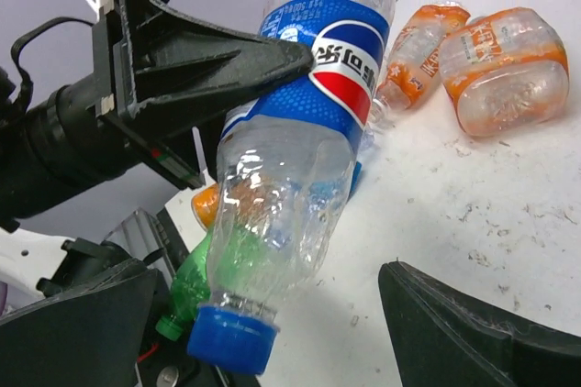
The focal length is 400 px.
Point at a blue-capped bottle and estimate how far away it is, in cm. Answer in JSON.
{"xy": [291, 135], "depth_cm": 15.8}
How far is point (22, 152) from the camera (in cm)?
22.0
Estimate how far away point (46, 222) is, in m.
0.669
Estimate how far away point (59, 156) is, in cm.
21.8
